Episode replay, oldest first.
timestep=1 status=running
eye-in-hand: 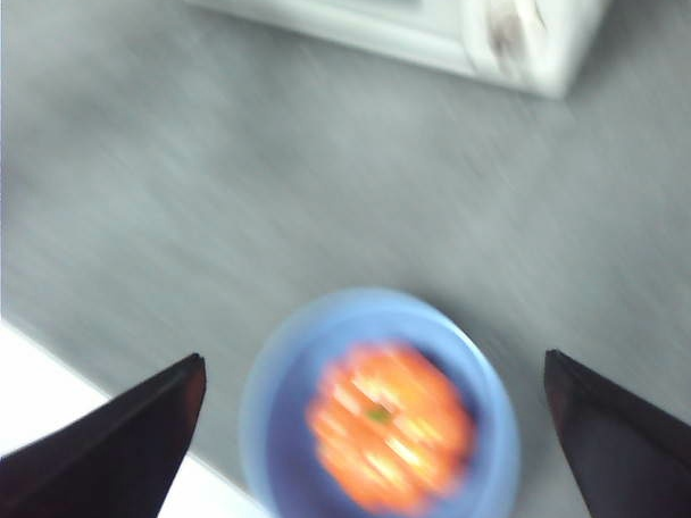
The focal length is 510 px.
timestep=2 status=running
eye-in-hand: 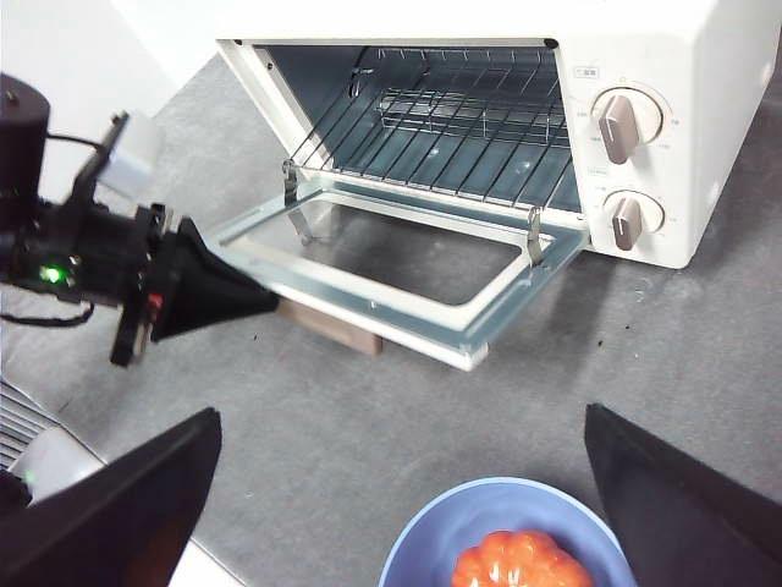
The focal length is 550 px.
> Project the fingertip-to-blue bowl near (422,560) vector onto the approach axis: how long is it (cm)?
13.1 cm
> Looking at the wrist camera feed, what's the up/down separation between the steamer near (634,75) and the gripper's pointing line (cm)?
7.3 cm up
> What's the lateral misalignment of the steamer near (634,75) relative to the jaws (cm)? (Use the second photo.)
11.2 cm to the right
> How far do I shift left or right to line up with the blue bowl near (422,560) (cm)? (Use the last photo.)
1.1 cm to the right
